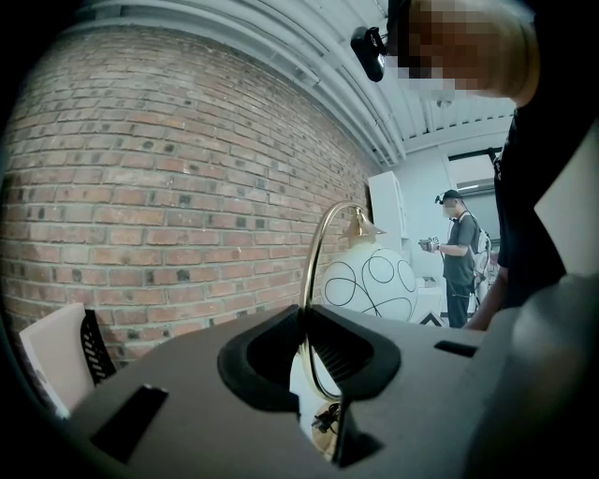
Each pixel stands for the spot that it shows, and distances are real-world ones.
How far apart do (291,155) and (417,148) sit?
7.745ft

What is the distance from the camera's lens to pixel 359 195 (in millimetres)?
1260

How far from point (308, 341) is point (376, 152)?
110.08 inches

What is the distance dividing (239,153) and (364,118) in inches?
55.07

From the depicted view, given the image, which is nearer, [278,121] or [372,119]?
[278,121]

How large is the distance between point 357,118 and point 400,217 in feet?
3.684

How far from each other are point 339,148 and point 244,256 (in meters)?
1.167

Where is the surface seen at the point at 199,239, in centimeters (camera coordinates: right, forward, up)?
(-32.6, 39.6, -0.6)

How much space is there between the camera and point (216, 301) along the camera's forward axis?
1.349 feet

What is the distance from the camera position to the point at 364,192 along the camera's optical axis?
1.354 metres

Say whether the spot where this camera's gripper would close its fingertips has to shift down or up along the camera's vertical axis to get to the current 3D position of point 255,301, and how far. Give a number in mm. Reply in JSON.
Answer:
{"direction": "down", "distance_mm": 194}

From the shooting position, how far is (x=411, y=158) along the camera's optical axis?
1775 mm

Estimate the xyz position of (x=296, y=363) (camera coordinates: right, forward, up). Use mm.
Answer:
(-22, 463, -510)

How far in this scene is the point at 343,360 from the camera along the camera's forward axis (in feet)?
0.222

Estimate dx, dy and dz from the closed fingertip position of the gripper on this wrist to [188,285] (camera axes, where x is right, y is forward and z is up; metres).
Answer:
(-0.359, 0.248, -0.095)

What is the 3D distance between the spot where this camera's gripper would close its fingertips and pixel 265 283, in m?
0.478

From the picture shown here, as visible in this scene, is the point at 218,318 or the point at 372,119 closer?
the point at 218,318

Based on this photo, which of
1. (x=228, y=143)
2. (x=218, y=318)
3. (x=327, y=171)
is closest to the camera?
(x=218, y=318)

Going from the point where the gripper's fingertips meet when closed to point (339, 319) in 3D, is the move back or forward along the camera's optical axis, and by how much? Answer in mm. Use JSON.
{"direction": "back", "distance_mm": 31}

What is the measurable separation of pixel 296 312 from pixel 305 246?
618 mm

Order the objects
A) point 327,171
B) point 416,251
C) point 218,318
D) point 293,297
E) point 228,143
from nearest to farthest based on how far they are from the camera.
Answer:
point 218,318 → point 228,143 → point 293,297 → point 327,171 → point 416,251

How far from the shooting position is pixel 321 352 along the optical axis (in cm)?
8.6

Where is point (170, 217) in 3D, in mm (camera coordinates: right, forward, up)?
(-397, 336, 63)

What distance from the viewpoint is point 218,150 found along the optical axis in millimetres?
439

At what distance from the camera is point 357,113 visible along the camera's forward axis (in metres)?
1.156

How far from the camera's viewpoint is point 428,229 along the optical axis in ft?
5.432

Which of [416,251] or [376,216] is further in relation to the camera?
[416,251]
